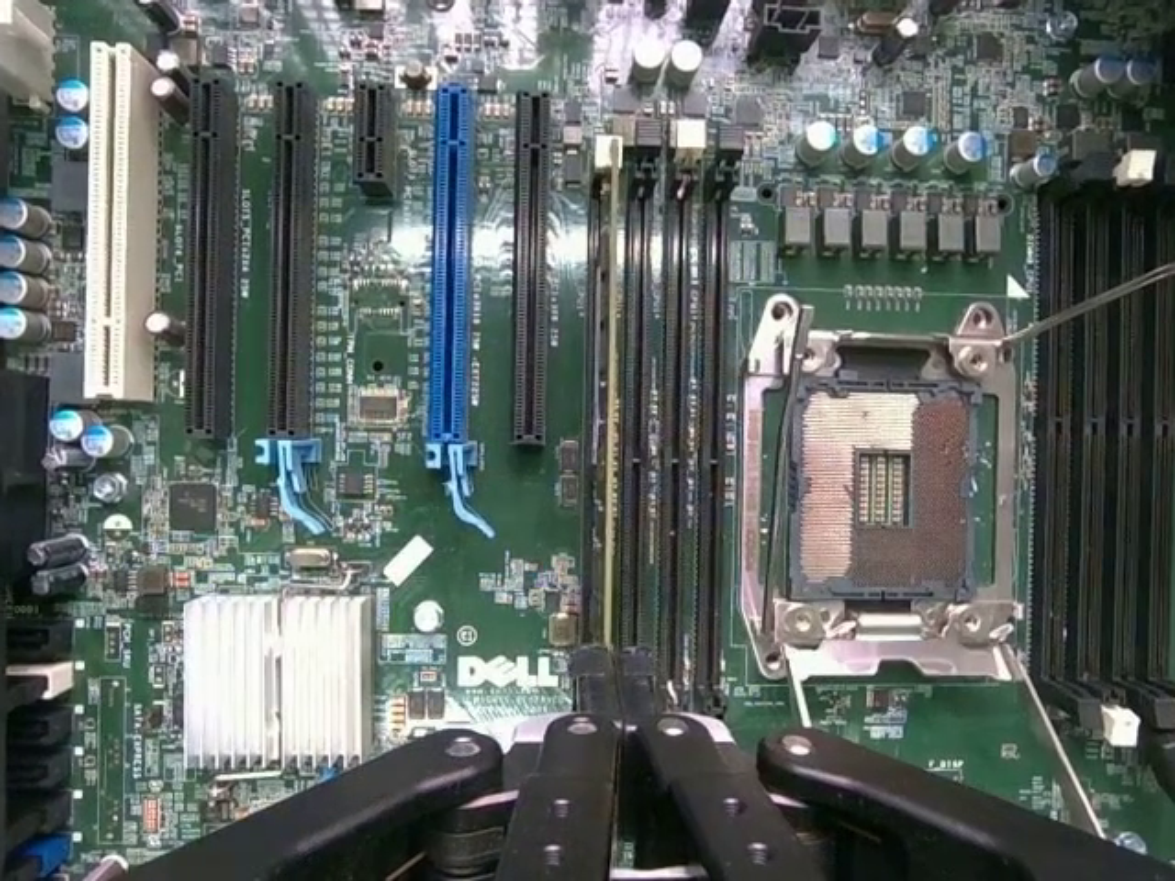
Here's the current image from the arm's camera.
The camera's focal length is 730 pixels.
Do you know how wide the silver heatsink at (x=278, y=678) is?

0.043m.

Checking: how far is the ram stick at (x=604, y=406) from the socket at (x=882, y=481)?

0.078m.

